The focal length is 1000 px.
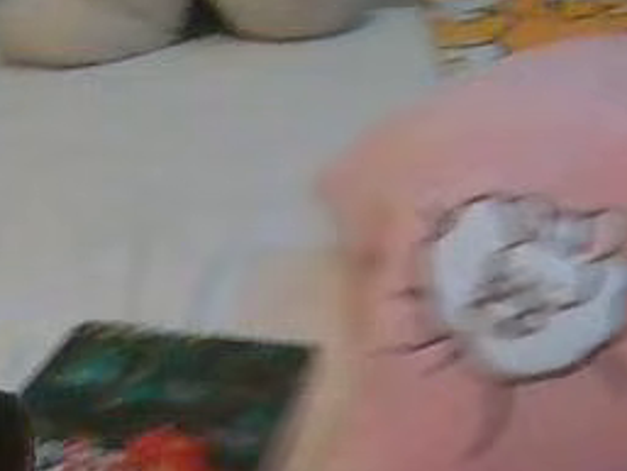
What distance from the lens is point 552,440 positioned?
0.969 feet

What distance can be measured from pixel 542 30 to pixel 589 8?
0.101 m

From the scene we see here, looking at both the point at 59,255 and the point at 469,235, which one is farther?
the point at 59,255

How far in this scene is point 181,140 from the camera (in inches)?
35.66

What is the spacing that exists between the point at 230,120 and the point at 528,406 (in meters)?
0.674

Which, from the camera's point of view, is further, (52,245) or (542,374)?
(52,245)

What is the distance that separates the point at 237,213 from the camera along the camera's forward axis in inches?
29.27

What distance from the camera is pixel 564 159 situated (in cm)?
37.1

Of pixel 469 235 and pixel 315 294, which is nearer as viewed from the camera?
pixel 469 235

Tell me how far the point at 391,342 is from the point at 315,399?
0.166 m

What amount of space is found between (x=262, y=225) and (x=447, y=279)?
38.6cm

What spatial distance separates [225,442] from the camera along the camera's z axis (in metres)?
0.449

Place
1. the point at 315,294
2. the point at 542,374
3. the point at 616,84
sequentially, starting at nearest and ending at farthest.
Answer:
the point at 542,374 → the point at 616,84 → the point at 315,294

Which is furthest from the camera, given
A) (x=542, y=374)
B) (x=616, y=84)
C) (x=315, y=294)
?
(x=315, y=294)

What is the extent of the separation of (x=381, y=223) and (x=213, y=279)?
0.267m

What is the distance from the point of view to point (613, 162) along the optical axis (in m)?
0.363

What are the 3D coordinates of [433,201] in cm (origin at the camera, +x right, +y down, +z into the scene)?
(4.3, -1.1, 37.5)

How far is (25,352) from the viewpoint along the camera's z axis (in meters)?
0.573

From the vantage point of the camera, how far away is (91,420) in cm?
46.6

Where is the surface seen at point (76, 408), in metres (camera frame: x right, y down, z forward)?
(-0.115, 0.084, 0.476)

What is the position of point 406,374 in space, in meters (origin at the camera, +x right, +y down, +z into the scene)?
(0.030, 0.046, 0.324)

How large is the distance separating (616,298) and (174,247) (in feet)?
1.394

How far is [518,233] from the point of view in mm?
347
